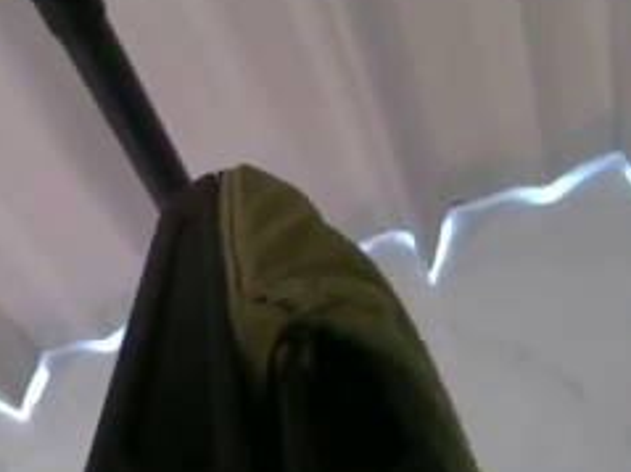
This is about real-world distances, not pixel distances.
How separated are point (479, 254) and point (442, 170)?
15.9 centimetres

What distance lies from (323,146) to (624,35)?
45.4 cm

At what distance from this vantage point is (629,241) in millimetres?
1448

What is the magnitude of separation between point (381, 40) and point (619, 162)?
539mm

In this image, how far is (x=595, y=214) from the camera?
149.5 centimetres

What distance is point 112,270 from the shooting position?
4.728 feet

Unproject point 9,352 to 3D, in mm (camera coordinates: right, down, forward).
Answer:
(-562, 215, 1503)

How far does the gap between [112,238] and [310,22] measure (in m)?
0.478

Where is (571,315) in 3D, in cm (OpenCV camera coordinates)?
(37.9, 12.0, 139.5)

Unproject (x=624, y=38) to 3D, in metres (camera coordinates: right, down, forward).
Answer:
(0.434, -0.286, 1.324)

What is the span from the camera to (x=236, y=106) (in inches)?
49.87

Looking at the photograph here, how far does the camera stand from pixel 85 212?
4.280ft

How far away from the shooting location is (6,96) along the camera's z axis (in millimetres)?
1100

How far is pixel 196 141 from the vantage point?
1286 mm

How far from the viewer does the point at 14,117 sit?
112.9 centimetres

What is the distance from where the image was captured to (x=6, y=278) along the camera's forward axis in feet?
4.593

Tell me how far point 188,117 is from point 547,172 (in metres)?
0.629

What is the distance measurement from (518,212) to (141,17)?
29.49 inches
